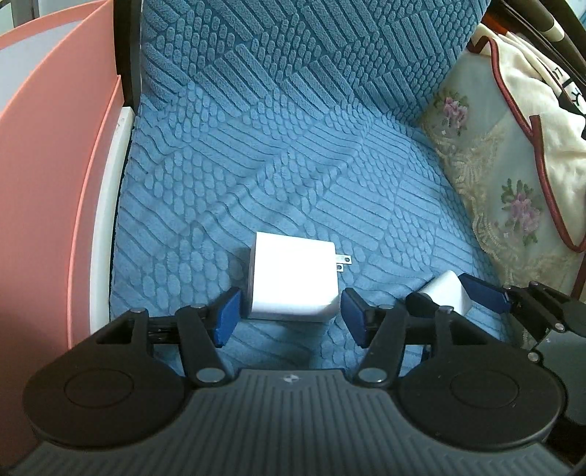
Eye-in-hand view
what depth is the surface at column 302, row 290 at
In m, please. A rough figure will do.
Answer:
0.14 m.
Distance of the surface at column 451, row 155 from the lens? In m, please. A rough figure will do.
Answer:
0.31 m.
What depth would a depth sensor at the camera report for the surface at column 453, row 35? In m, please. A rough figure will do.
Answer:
0.22 m.
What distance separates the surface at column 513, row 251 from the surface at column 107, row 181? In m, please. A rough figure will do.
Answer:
0.39 m.
